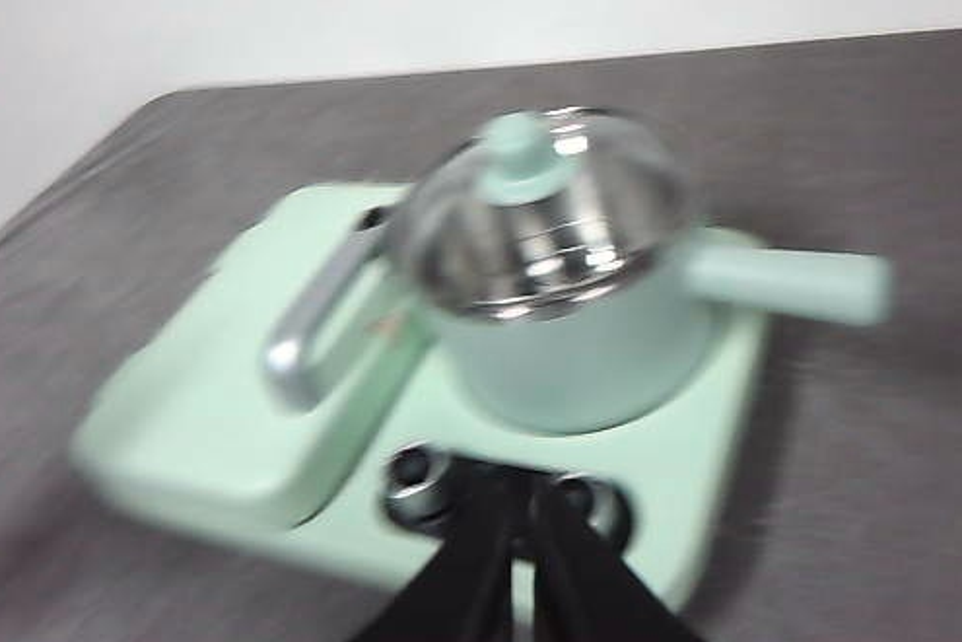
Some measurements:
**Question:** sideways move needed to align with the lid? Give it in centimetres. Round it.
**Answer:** right 2 cm

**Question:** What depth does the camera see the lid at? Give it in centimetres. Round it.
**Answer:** 43 cm

